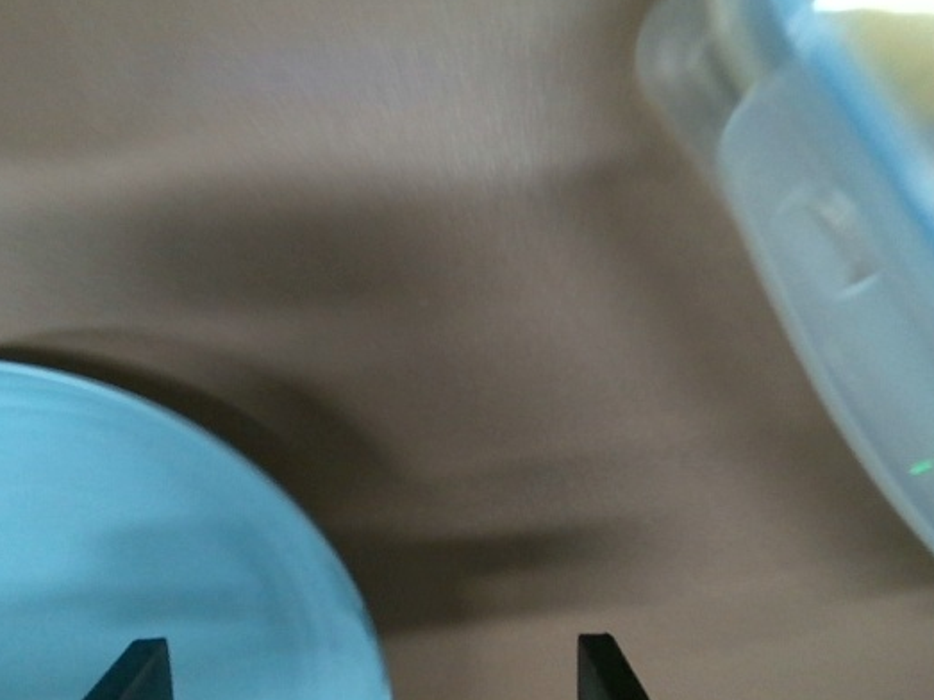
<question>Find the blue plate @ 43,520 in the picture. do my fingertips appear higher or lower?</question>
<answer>In the picture, the fingertips appear lower than the blue plate @ 43,520.</answer>
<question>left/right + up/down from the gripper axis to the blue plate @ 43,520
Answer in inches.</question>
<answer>It's 3.7 in left and 0.8 in up.</answer>
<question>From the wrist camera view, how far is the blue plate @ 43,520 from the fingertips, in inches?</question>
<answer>The blue plate @ 43,520 is 4.0 in away.</answer>
